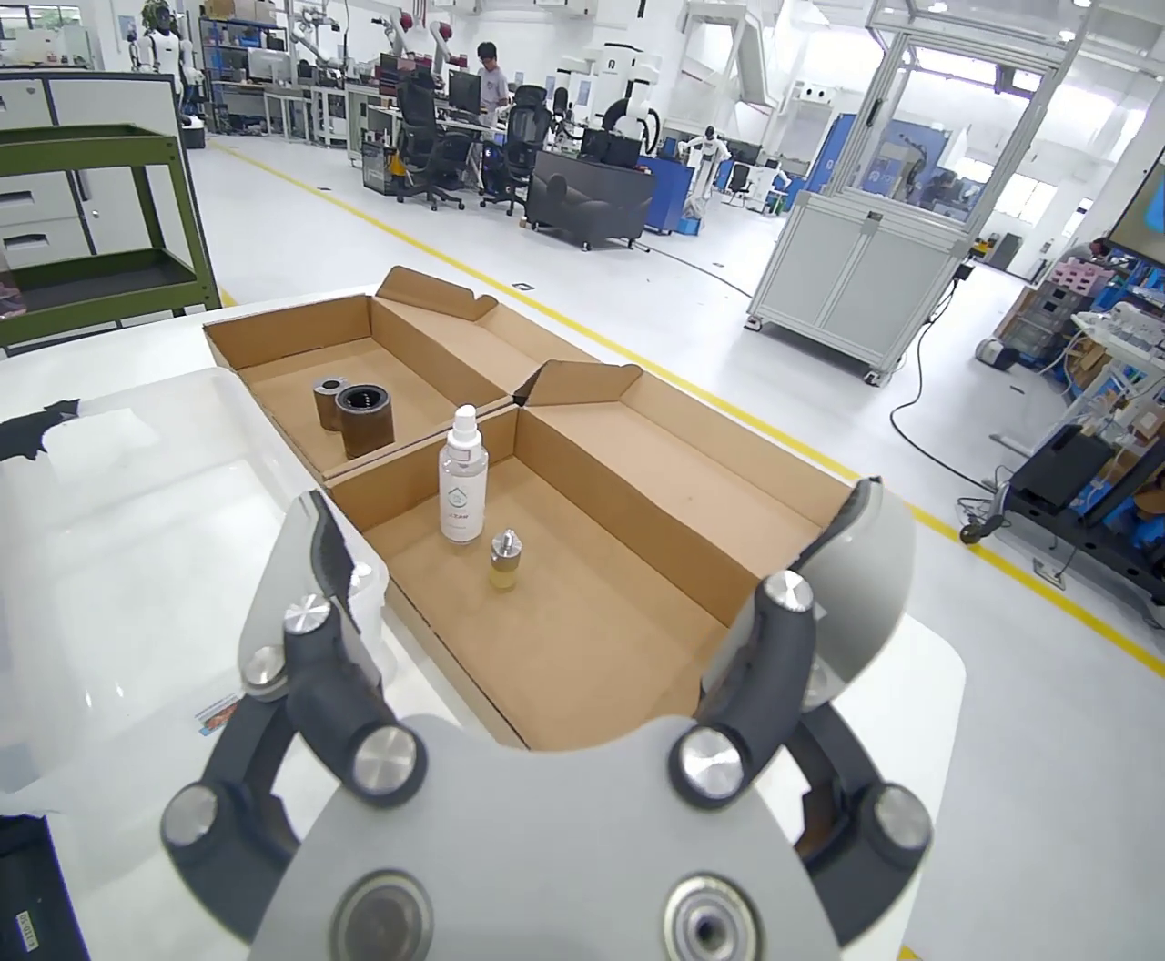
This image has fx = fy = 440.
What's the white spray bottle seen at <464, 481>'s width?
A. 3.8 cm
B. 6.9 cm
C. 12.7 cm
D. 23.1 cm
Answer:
A.
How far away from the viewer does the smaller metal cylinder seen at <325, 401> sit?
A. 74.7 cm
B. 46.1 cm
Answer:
B.
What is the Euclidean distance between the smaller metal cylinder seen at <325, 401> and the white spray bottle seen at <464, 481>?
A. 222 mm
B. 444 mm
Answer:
A.
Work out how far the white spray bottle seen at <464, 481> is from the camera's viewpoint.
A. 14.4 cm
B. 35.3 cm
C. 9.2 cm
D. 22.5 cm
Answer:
B.
